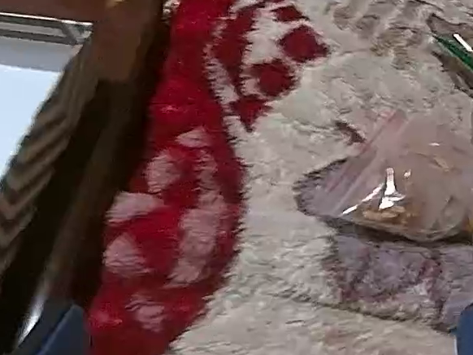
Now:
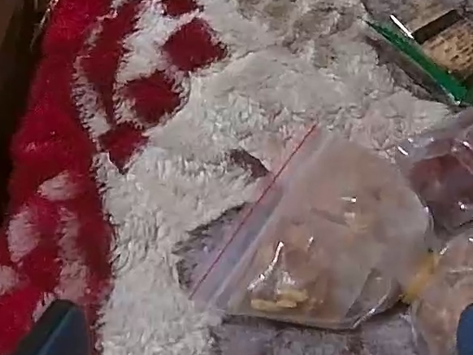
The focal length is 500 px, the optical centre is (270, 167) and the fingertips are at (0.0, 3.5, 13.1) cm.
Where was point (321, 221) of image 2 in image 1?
[416, 159]
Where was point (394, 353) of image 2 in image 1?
[463, 265]
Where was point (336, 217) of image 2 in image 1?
[427, 157]
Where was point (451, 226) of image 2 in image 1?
out of view
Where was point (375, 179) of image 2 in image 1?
[450, 142]
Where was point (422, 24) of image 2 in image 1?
out of view
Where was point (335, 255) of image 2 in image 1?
[426, 183]
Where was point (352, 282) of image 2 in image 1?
[436, 205]
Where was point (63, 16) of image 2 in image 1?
[187, 15]
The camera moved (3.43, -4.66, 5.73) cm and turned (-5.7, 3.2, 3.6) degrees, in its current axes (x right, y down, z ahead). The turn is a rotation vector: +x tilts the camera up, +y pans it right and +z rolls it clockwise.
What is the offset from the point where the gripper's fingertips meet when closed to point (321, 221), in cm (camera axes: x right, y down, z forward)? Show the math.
Match in image 1: (416, 159)
Lens distortion: small
Without the rotation = (416, 159) rotated by (5.7, -3.2, -3.6) degrees = (385, 101)
Shift in y = 101 - 221 = -120 px
Pixels from centre = 101 - 167 = -66 px
Depth = (focal length * move down - pixels from centre * move ahead) / shift = (500 * (-4.66) - (-66) * 5.73) / (-120) = (-2330 - (-378.18)) / (-120) = -1951.82 / (-120) = 16.3 cm
Right of the camera = (x - centre x) * depth / focal length = (321 - 270) * 16.3 / 500 = 1.7 cm
Down from the camera = (y - centre y) * depth / focal length = (221 - 167) * 16.3 / 500 = 1.8 cm
From the fingertips = (right, down, depth) - fingertips = (1.7, 1.8, 16.3) - (0.0, 3.5, 13.1) = (1.7, -1.7, 3.2) cm
Would closing now pinch that exact spot? no
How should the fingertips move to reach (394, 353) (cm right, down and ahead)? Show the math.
Match in image 1: (463, 265)
Lens distortion: significant, but it mostly cancels in the depth
Without the rotation = (463, 265) rotated by (5.7, -3.2, -3.6) degrees = (433, 202)
Shift in y = 202 - 353 = -151 px
Pixels from centre = 202 - 167 = 35 px
Depth = (focal length * move down - pixels from centre * move ahead) / shift = (500 * (-4.66) - 35 * 5.73) / (-151) = (-2330 - 200.55) / (-151) = -2530.55 / (-151) = 16.8 cm
Right of the camera ≈ 4.5 cm
Down from the camera ≈ 6.7 cm
From the fingertips = (right, down, depth) - fingertips = (4.5, 6.7, 16.8) - (0.0, 3.5, 13.1) = (4.5, 3.2, 3.7) cm
Would closing now pinch that exact spot? no
